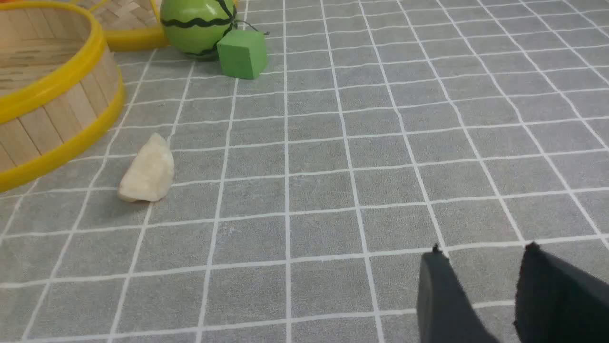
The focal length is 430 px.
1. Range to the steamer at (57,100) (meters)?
around 0.329 meters
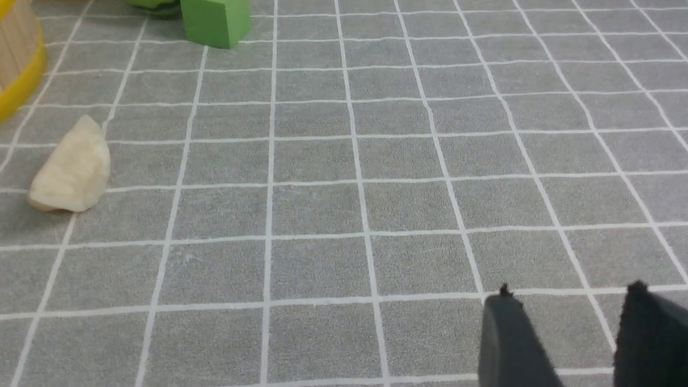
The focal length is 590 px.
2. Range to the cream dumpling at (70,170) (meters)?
around 0.298 meters
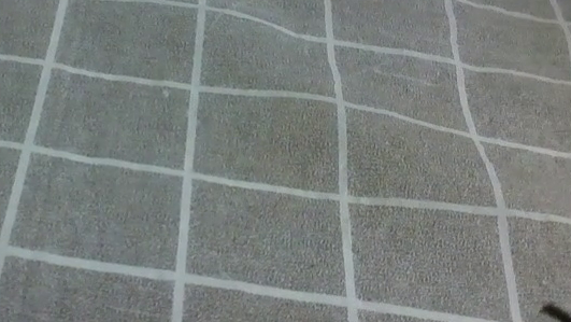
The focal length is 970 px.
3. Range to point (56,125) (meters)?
around 0.283 meters
